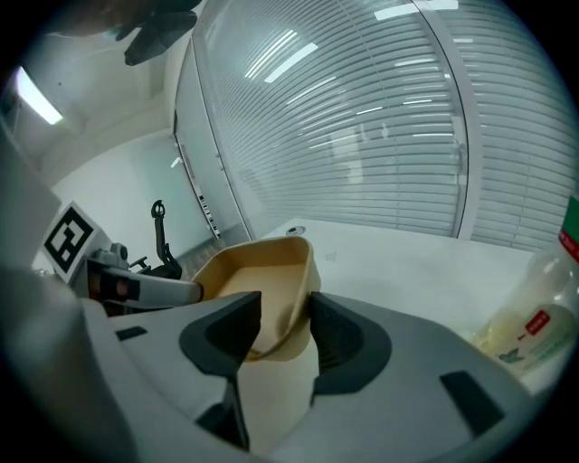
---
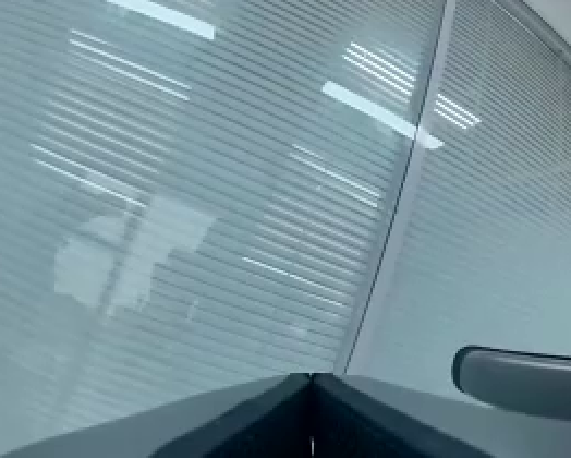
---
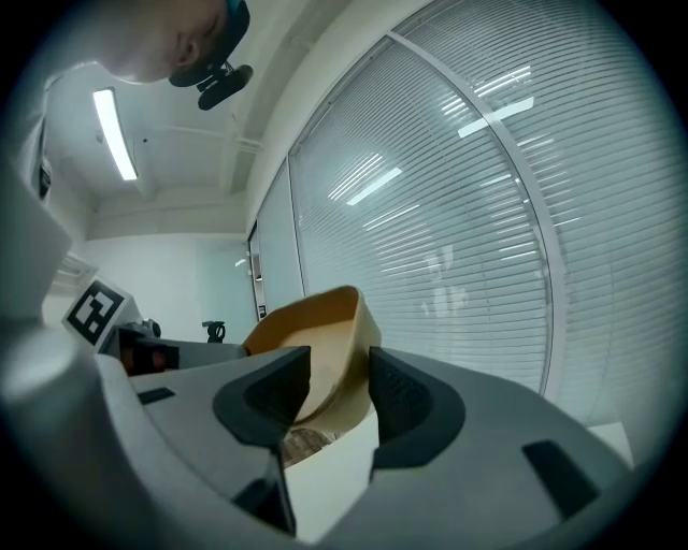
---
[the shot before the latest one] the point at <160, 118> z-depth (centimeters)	57
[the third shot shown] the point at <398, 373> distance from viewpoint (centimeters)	7
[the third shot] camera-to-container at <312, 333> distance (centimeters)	15
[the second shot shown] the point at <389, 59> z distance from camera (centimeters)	70
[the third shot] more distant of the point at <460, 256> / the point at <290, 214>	point at <290, 214>
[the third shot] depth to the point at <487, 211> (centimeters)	32
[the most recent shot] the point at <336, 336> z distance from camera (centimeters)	14
